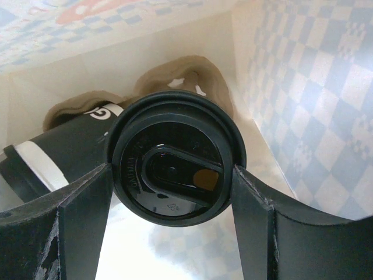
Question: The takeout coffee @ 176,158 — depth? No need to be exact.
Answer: 148 millimetres

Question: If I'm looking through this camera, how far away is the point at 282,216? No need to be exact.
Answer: 73 millimetres

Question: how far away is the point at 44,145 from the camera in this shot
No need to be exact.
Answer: 220 millimetres

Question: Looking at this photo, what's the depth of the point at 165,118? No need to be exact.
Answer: 140 millimetres

